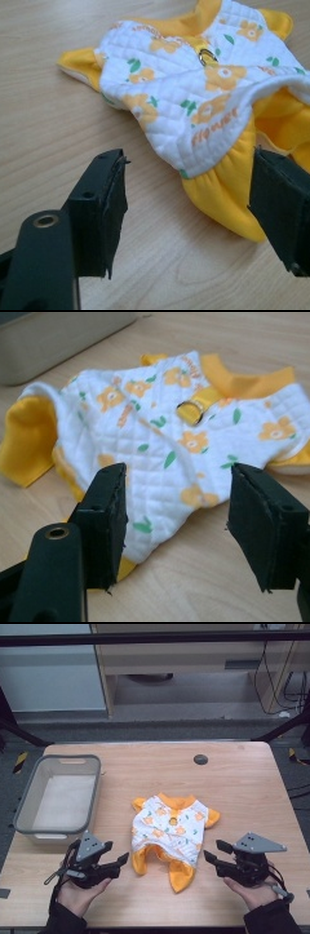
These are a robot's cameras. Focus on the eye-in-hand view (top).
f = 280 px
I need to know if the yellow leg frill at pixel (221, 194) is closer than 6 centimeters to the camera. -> no
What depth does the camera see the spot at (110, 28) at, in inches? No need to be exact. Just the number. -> 11
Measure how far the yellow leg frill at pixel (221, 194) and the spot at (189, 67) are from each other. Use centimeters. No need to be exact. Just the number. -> 13
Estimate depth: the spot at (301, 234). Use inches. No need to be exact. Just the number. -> 3
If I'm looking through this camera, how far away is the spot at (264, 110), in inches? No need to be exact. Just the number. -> 7
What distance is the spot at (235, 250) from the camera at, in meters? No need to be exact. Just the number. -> 0.17
